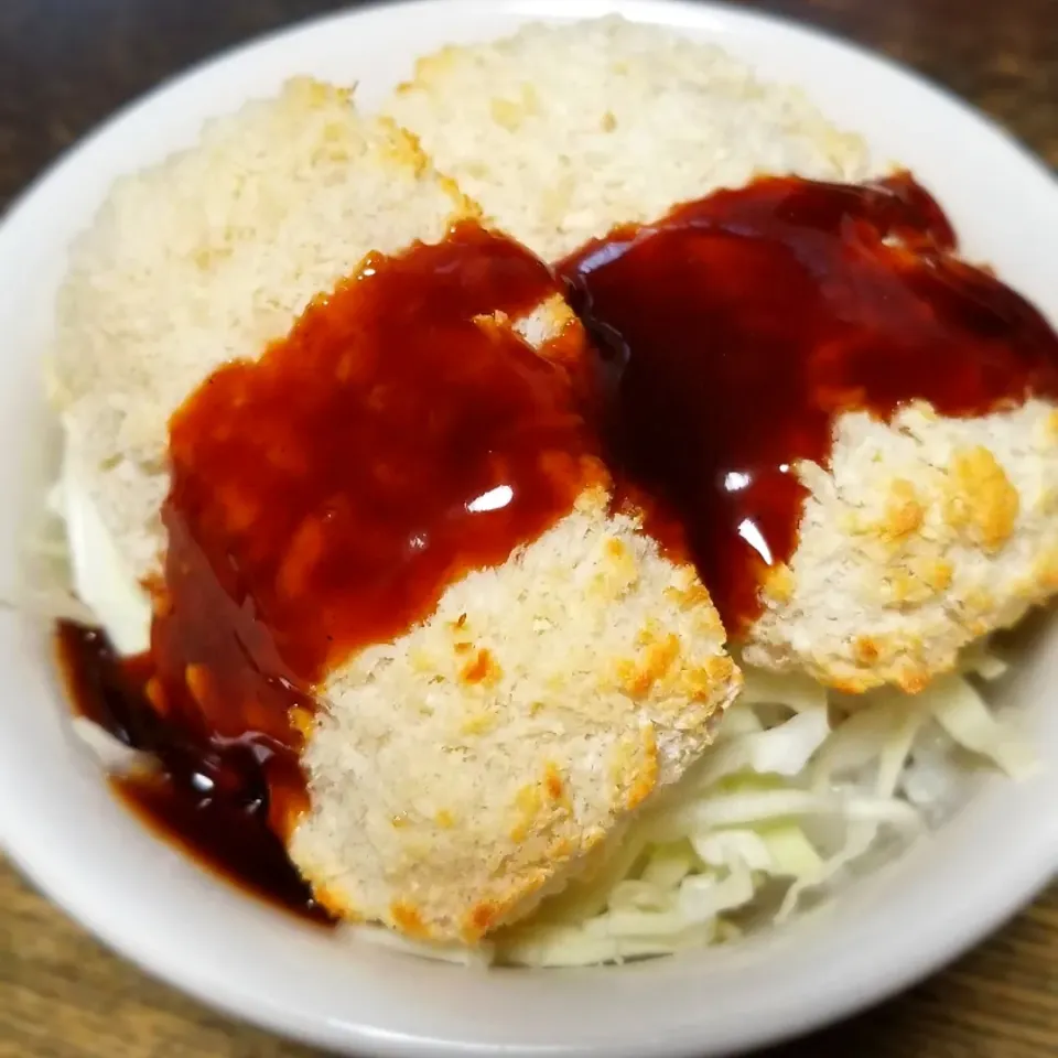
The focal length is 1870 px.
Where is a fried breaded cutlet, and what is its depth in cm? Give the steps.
Pixel: (500, 644)
Edge pixels: (176, 161), (580, 862)
Apparent size = √((580 − 176)² + (862 − 161)²) = 809 px
Physical size ≈ 10.0 cm
Depth = focal length × physical size ÷ apparent size = 1870 × 10.0 ÷ 809 = 23.1 cm
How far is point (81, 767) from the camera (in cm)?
24.7
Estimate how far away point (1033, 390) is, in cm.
24.6
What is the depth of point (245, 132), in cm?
26.3
